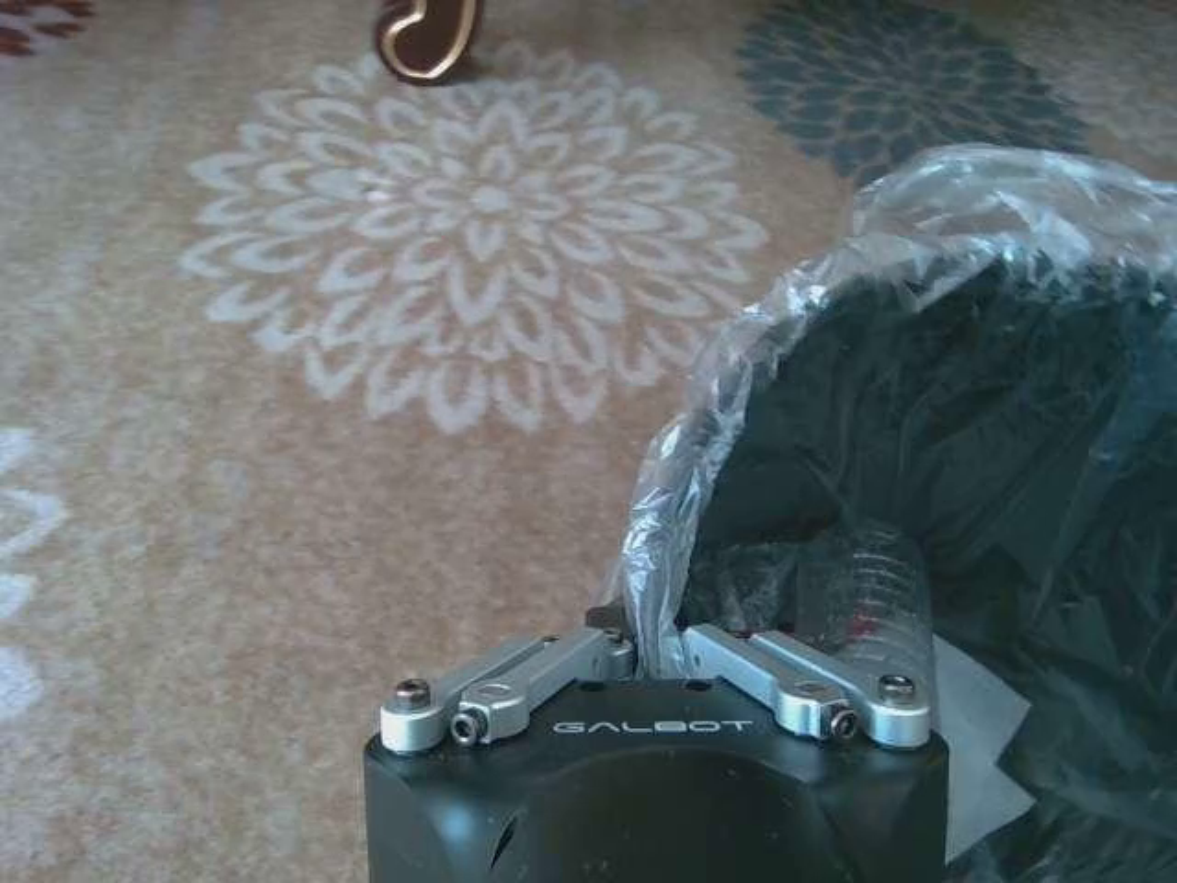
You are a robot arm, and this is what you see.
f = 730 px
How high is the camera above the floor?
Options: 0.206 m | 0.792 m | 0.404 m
0.404 m
